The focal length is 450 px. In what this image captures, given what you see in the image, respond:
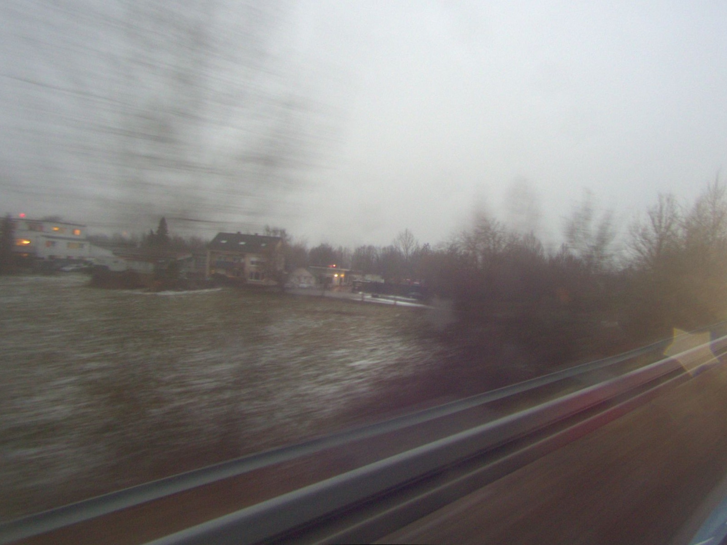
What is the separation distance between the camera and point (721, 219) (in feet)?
74.9

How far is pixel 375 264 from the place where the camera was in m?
74.5

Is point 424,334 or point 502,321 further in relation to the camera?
point 424,334

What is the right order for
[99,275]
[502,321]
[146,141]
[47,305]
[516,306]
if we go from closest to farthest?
[47,305], [146,141], [99,275], [502,321], [516,306]

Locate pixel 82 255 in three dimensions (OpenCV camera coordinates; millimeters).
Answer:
(-3946, -231, 6548)

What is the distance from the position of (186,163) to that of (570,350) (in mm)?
8662

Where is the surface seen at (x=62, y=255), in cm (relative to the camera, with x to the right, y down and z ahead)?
(-412, -23, 640)

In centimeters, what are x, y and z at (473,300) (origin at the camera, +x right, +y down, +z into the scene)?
(244, 59, 983)

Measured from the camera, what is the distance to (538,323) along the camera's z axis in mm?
10245

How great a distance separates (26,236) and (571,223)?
1891 cm

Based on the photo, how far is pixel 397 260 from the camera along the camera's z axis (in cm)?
7357

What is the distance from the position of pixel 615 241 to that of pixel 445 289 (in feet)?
37.3

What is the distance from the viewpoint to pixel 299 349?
29304 millimetres

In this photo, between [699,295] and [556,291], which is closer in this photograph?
[556,291]

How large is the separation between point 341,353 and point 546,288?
20058 millimetres

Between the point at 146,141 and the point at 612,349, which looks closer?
the point at 146,141

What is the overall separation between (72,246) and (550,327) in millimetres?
8661

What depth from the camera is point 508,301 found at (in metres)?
9.63

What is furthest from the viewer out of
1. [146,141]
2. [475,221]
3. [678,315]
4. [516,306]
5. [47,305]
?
[678,315]

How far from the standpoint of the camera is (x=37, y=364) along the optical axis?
7449mm

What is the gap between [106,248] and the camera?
261 inches

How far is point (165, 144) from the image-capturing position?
5.59 meters

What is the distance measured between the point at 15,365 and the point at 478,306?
820 cm
